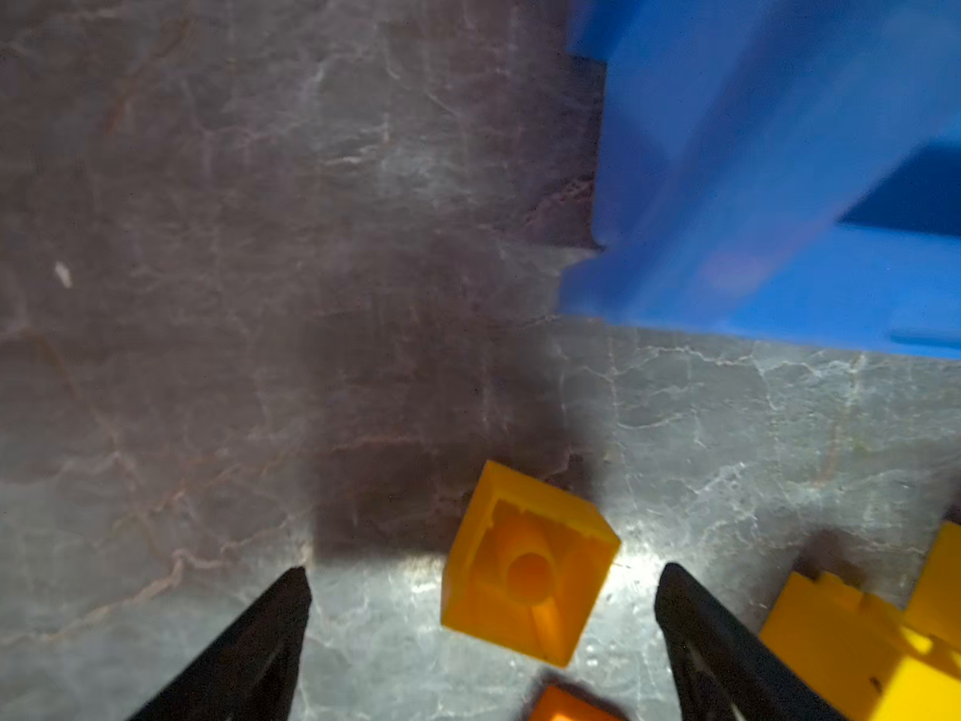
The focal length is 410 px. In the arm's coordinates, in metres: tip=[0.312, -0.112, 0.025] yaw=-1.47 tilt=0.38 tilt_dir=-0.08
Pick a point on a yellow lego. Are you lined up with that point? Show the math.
Yellow lego: at (537, 544)
Spot straight below the gripper: (479, 592)
Offset right in the image ≈ 0.013 m
Offset up in the image ≈ 0.010 m
Image right, in the arm's axes = (cos(yaw), sin(yaw)) = (cos(-1.47), sin(-1.47)) = (0.101, -0.995)
Image up, in the arm's axes = (-sin(yaw), cos(yaw)) = (0.995, 0.101)
Move = offset right · image right + offset up · image up = 0.013 · (0.101, -0.995) + 0.010 · (0.995, 0.101) = (0.011, -0.012) m
Goal = tip + move = (0.312, -0.112) + (0.011, -0.012) = (0.323, -0.124) m
Distance to move = √(0.011² + (-0.012)²) = 0.016 m
Lined up (within 0.02 m)? 0.016 < 0.02, so yes
